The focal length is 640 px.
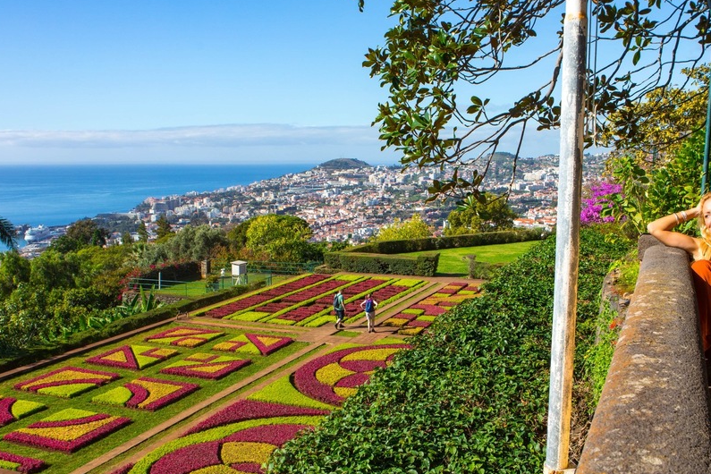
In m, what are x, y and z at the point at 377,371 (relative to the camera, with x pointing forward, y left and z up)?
(8.26, -0.30, -1.76)

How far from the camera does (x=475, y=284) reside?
27588 mm

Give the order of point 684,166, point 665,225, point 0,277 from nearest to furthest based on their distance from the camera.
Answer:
point 665,225 → point 684,166 → point 0,277

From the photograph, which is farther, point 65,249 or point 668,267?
point 65,249

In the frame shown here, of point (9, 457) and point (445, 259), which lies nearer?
point (9, 457)

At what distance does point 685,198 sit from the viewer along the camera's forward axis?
24.3 feet

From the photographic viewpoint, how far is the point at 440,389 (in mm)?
6788

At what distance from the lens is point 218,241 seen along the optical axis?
1968 inches

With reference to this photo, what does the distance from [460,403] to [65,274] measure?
32.8m

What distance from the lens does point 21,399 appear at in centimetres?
1563

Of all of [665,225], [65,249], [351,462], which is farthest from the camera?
[65,249]

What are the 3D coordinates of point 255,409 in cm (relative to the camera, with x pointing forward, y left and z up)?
(1420, 220, -382)

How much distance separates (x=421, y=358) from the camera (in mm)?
8185

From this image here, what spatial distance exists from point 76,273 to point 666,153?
3121 cm

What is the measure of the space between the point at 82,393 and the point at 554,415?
608 inches

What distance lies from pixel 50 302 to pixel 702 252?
30.3 metres

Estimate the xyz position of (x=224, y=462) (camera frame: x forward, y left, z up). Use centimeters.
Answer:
(1165, 237, -411)

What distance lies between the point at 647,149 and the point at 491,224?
39.0 meters

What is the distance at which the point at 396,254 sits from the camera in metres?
35.4

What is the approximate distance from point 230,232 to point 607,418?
175 ft

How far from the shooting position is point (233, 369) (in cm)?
1716

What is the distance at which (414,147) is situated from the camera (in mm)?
5401
